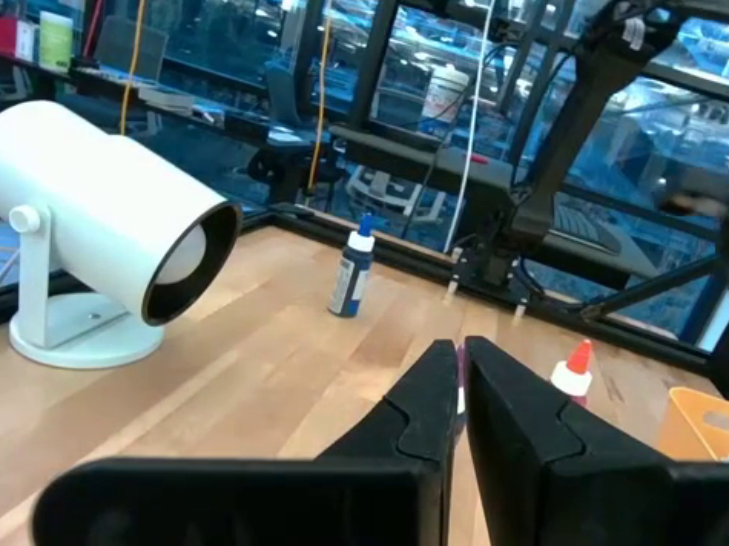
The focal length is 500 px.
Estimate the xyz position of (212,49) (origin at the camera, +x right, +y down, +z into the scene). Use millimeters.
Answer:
(-866, -1285, 2952)

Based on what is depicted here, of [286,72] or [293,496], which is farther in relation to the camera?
[286,72]

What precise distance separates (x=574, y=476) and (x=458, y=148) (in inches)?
53.77

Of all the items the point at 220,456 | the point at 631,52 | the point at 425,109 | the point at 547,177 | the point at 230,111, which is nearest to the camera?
the point at 220,456

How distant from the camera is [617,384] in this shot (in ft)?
1.927

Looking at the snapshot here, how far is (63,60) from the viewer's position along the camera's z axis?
2364mm

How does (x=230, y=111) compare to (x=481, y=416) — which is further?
(x=230, y=111)

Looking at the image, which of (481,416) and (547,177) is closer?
(481,416)

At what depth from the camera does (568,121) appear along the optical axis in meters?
0.619

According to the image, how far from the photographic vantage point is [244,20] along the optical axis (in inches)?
114.15

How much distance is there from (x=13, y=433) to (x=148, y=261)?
0.125 meters

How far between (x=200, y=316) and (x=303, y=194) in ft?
5.949

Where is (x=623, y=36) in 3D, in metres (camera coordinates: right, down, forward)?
(0.297, -0.272, 0.541)

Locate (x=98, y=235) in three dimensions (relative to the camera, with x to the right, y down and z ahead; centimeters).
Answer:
(-16.9, -2.4, 33.4)

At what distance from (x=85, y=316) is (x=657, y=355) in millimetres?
726

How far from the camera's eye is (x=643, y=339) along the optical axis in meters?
0.719

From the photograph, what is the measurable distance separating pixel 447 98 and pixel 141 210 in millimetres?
1419

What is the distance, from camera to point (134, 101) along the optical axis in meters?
1.978

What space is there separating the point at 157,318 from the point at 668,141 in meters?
2.727

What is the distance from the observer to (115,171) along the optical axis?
0.347 metres

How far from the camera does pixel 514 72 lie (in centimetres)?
119.4

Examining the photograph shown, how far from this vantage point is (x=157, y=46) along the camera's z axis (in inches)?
108.32

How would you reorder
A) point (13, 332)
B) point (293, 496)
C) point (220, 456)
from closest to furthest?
point (293, 496) < point (220, 456) < point (13, 332)
